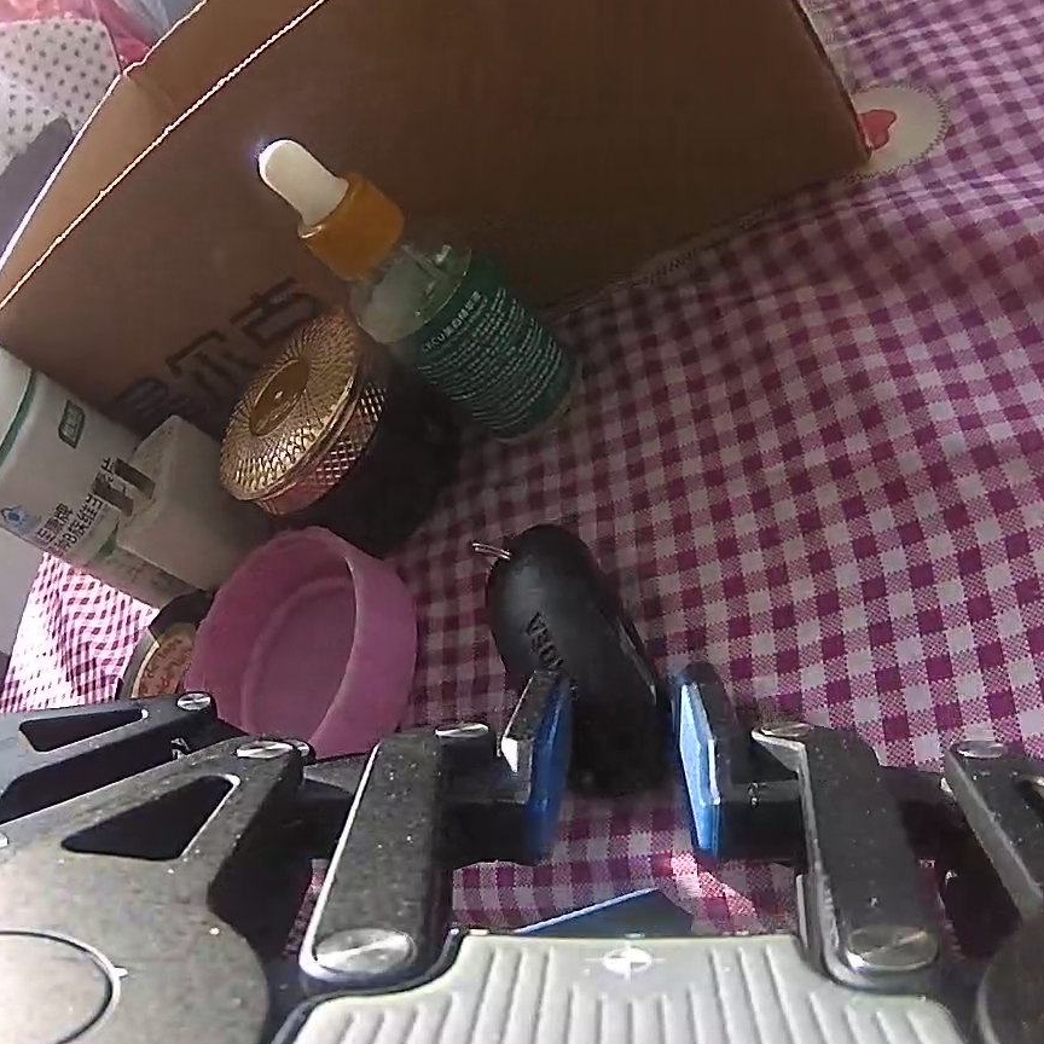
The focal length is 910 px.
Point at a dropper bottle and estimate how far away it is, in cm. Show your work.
Pixel: (438, 301)
Edges: (370, 335), (450, 237)
Size in pixels = √((450 - 370)² + (335 - 237)²) = 127 px
Actual size ≈ 2.8 cm
Distance = focal length · actual size / size in pixels = 910 · 2.8 / 127 = 20.1 cm
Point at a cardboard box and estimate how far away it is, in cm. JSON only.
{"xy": [538, 17], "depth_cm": 17.2}
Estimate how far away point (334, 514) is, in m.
0.22
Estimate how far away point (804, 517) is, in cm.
17.2
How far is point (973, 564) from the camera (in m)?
0.15
